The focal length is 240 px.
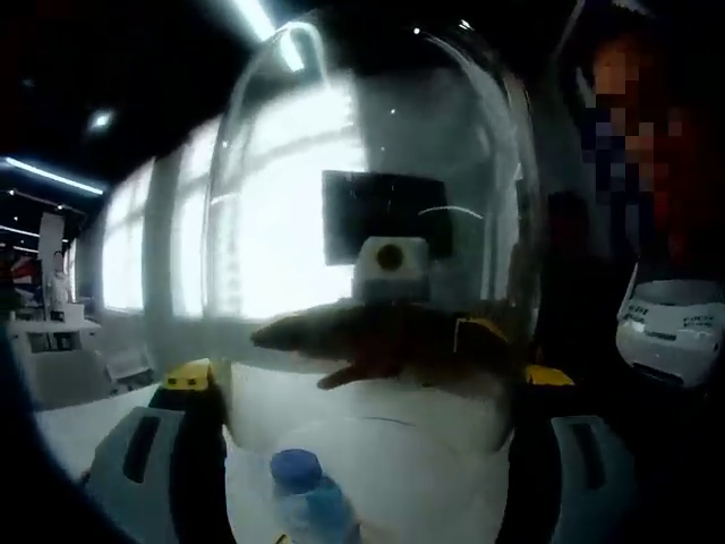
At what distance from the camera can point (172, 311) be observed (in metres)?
1.521
